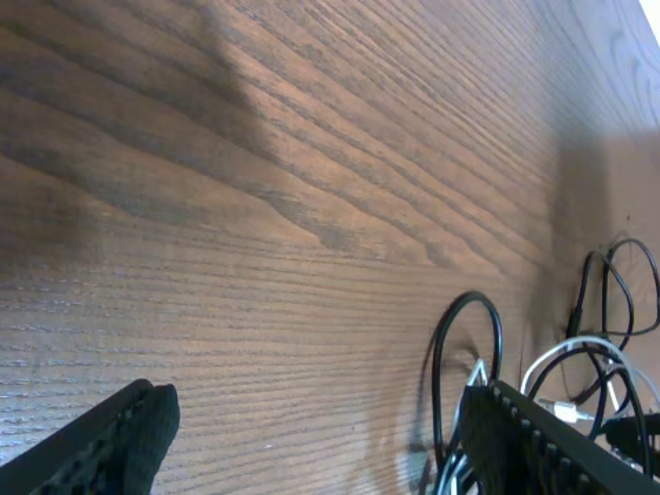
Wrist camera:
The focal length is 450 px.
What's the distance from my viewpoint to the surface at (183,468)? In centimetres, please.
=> 15.5
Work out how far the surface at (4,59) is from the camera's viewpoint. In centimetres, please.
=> 11.2
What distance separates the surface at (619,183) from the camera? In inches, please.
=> 20.5
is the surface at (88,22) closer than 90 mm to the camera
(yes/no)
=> no
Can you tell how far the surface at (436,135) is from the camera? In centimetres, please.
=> 25.1
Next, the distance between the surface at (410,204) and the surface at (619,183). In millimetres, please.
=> 412
